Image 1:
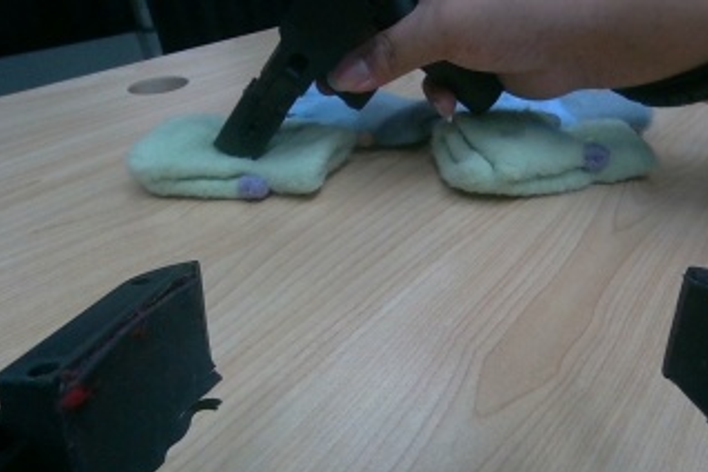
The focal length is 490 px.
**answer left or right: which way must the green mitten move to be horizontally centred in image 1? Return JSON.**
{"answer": "left"}

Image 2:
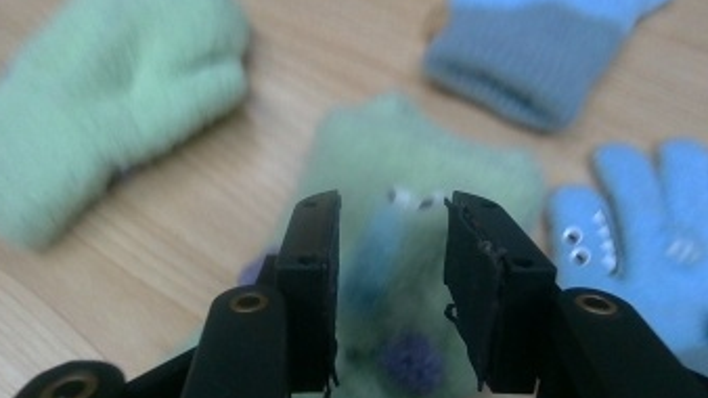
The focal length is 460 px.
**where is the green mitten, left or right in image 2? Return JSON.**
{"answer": "left"}

